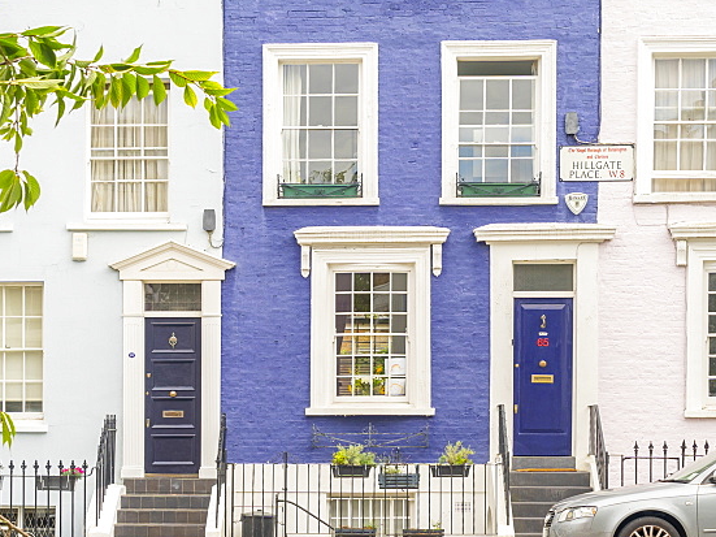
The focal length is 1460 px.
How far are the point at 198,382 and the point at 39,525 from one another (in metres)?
3.05

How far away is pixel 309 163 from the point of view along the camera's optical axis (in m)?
20.9

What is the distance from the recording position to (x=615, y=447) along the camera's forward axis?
2017cm

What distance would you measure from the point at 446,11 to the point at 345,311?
14.7ft

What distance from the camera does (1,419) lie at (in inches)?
178

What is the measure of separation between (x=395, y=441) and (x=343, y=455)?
3.02 ft

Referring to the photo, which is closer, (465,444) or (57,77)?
(57,77)

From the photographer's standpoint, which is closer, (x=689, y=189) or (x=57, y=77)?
(x=57, y=77)

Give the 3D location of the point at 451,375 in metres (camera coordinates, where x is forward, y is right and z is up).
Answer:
(20.48, 1.32, -1.50)

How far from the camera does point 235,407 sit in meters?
20.8

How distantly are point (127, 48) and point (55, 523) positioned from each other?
6892 mm

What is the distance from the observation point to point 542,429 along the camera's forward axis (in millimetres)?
20334

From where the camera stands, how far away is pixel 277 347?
20746 millimetres

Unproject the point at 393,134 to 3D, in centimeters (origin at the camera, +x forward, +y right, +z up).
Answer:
(2058, 50, 189)

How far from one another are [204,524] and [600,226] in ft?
22.1

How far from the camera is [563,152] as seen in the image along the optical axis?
66.2 ft

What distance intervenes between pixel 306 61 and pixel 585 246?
4.75 metres

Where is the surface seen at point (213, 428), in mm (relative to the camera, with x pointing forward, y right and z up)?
(20763, -2032, -2261)

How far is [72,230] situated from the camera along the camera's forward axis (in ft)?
69.0

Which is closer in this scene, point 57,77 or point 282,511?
point 57,77

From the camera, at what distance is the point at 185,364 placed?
20.9 m
